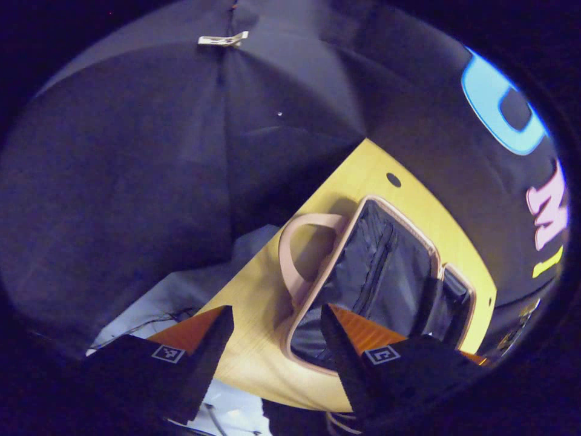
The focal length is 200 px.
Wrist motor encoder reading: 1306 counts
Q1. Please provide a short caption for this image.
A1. Gripper above an open pink case

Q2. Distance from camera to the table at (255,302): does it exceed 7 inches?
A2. Yes.

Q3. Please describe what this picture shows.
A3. A wide-angle view from above a gripper shows an open pink case with a dark lining resting on a yellow wooden surface, with dark fabric and colorful letters behind it.

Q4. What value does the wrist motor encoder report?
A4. 1306 counts

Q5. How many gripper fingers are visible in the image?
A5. Two gripper fingers

